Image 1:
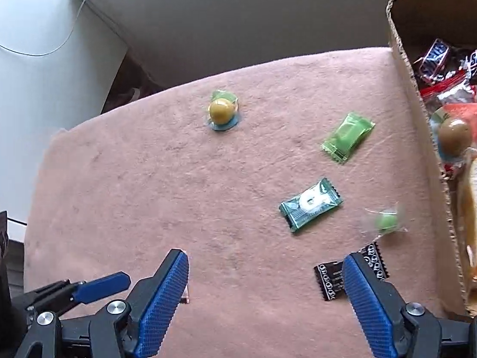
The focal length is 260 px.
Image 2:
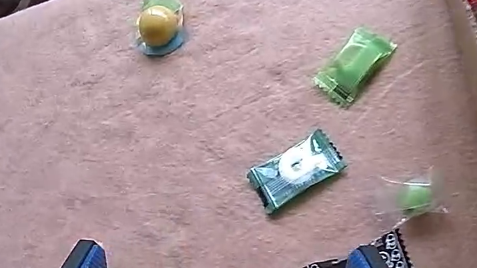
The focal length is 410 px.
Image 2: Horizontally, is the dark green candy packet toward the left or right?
Right.
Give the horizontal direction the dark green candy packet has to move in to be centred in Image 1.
Left.
